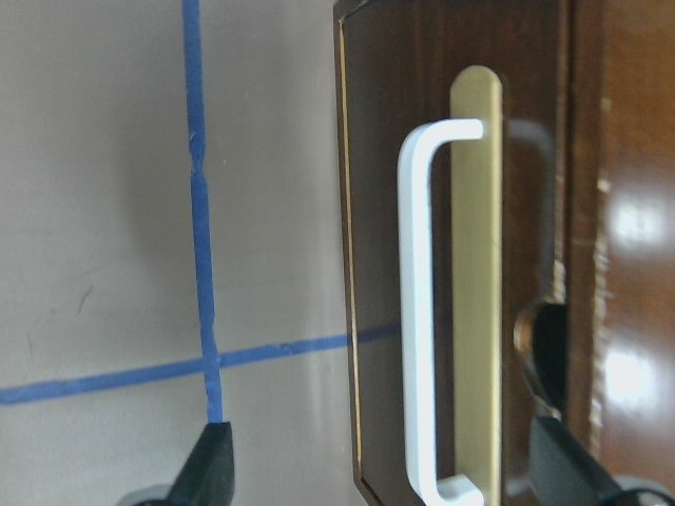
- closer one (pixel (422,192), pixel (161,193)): Pixel (422,192)
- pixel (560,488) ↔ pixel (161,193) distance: 258 mm
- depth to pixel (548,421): 138 mm
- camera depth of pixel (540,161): 169 mm
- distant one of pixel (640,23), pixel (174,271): Pixel (174,271)
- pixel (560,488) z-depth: 125 mm
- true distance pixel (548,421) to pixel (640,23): 120 mm
